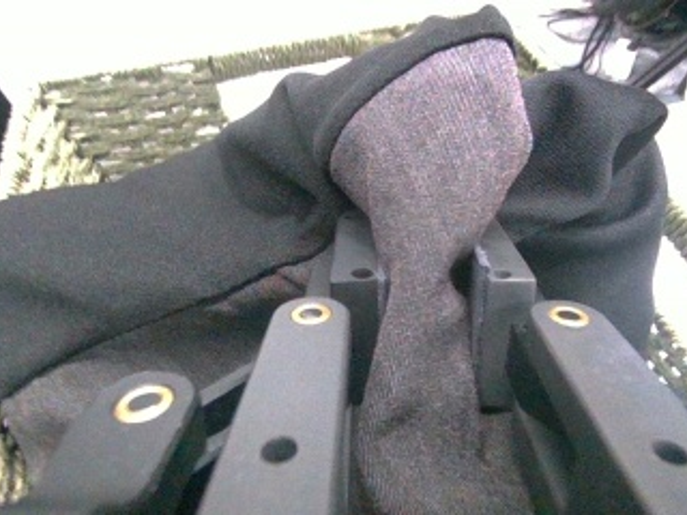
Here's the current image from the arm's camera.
what is distance of the dark garment seen at (432, 162) to the camera
No need to be exact.
~91 mm.
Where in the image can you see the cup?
Not visible.
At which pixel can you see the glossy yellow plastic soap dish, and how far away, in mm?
Not visible.
